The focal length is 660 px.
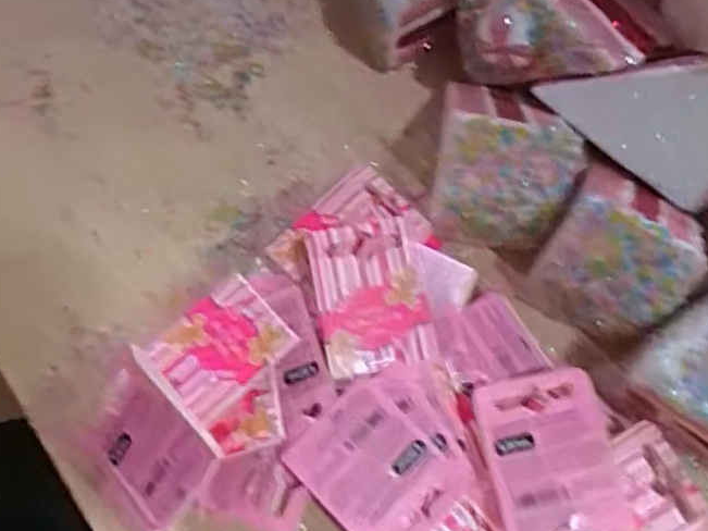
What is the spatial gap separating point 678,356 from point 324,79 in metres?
0.208

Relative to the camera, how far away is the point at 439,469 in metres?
0.254

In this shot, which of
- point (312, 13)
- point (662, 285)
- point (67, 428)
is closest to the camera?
point (662, 285)

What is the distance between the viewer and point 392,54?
31.6 cm

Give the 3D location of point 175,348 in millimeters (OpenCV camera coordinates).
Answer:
(-71, 33, 271)

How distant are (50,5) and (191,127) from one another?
0.102 metres

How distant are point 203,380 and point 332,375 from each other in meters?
0.049

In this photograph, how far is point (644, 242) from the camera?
0.776ft

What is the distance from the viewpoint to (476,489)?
0.826 feet

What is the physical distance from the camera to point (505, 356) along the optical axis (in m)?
0.272

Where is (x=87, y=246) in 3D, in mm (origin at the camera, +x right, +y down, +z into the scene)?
(-118, -9, 302)

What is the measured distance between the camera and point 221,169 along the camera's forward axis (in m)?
0.316

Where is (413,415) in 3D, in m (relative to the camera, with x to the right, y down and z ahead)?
(0.023, 0.058, 0.258)

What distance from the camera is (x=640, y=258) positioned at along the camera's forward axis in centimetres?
23.9

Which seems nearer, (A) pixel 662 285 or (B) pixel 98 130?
(A) pixel 662 285

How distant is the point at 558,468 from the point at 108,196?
22.7 centimetres

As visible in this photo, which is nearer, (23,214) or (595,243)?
(595,243)

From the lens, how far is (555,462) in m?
0.239

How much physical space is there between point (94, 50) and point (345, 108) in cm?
13.0

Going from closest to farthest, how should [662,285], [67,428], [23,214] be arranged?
[662,285]
[67,428]
[23,214]

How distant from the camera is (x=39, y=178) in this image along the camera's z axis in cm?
31.6

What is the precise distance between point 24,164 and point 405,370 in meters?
0.206

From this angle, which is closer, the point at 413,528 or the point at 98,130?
the point at 413,528
